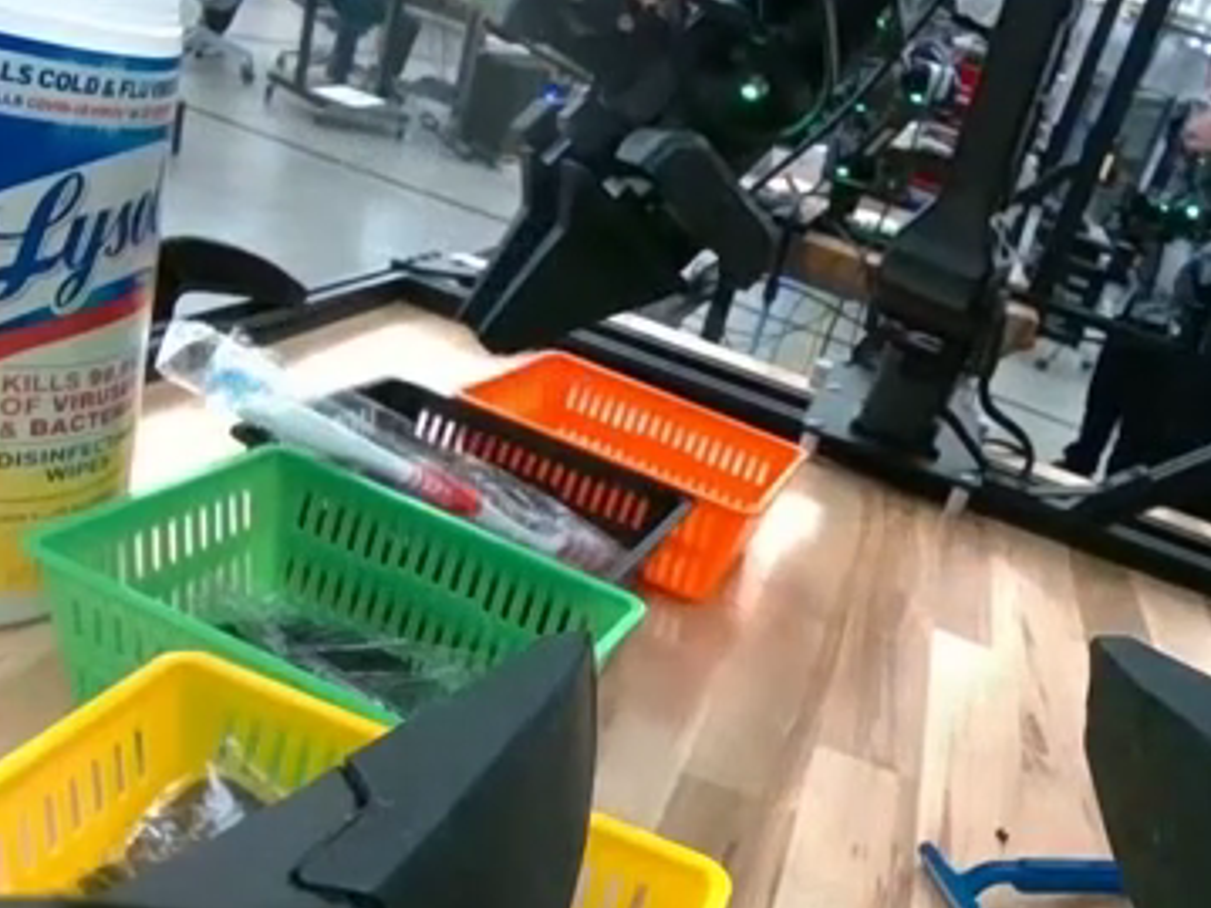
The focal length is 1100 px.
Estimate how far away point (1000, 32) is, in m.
0.647
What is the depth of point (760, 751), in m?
0.425
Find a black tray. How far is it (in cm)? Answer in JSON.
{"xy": [615, 497], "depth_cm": 49.5}
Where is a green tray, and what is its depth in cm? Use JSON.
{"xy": [278, 524], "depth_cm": 40.4}
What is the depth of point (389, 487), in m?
0.415
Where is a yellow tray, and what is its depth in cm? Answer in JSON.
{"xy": [28, 825], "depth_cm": 23.6}
